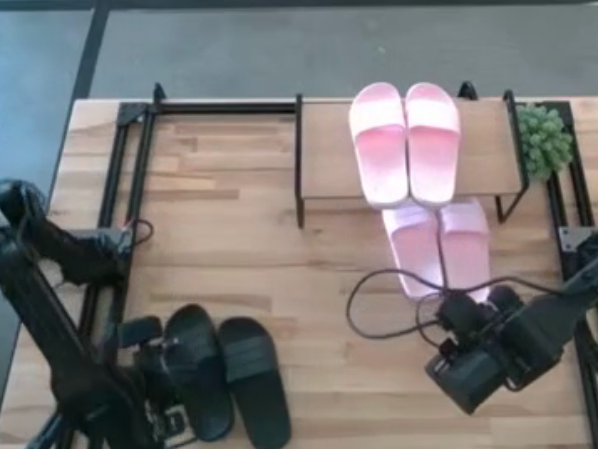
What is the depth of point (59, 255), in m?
0.821
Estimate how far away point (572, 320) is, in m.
0.616
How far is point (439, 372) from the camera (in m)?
0.760
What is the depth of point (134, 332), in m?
0.825
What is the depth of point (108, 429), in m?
0.679
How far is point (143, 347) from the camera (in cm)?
82.3
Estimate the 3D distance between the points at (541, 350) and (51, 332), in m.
0.575
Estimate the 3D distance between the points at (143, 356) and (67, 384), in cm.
19.1
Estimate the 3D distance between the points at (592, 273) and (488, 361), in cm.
16.3
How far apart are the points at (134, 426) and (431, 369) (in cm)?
40.7
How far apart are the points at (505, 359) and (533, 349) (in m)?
0.047
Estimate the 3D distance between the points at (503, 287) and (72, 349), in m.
0.602
